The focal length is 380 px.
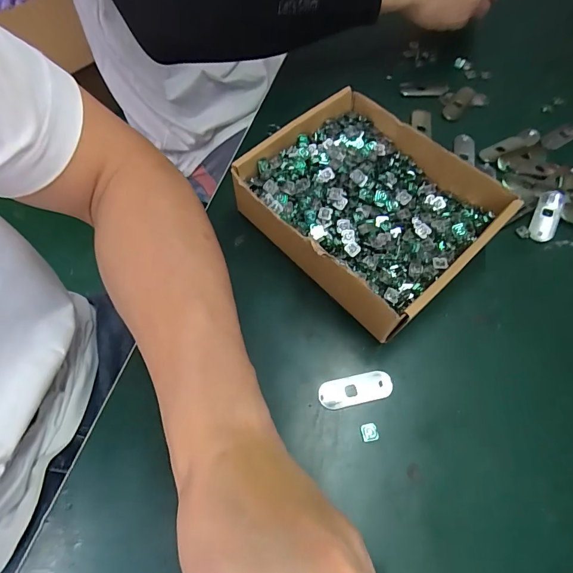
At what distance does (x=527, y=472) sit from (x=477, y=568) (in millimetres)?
66

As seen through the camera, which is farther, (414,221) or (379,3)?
(379,3)

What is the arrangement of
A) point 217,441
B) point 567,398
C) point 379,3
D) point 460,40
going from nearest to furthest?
point 217,441 < point 567,398 < point 379,3 < point 460,40

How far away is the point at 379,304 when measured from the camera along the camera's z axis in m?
0.227

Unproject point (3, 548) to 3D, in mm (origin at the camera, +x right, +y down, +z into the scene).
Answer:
(-250, 231, 333)

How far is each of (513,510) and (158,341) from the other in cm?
23.1

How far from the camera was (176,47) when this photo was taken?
13.50 inches

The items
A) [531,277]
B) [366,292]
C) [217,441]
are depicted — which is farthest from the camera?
[531,277]

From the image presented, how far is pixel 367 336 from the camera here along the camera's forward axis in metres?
0.268

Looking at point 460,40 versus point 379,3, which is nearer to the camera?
point 379,3

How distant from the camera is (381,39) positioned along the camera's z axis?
386mm

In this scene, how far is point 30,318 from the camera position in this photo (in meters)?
0.314

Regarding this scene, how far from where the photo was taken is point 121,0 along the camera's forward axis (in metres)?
0.319

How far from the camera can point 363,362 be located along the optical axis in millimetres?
260

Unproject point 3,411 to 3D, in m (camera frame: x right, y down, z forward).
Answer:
(-0.237, 0.105, 0.316)

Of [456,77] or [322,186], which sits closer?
[322,186]

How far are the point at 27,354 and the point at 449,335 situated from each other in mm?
344

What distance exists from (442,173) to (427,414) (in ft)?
0.616

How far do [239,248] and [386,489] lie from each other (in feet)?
0.646

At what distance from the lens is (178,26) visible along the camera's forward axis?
0.321 m

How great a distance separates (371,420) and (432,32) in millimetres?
384

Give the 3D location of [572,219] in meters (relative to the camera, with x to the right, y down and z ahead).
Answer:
(0.238, -0.056, 0.314)

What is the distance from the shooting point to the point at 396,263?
0.878 ft
